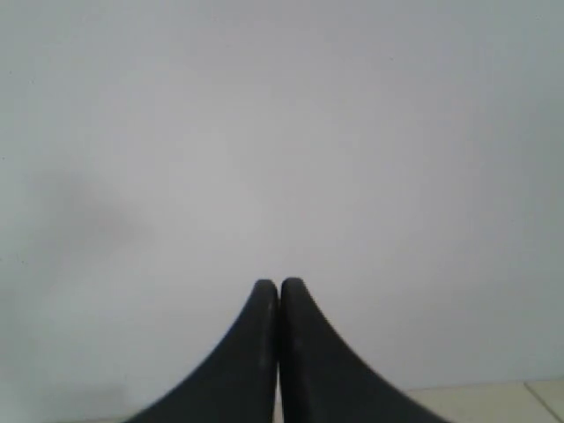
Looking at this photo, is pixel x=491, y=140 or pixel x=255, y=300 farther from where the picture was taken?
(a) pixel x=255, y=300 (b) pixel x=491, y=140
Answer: b
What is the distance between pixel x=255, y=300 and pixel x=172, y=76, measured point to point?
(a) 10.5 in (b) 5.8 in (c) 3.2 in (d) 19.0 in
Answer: d
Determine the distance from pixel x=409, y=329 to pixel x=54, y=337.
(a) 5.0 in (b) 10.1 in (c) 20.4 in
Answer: c
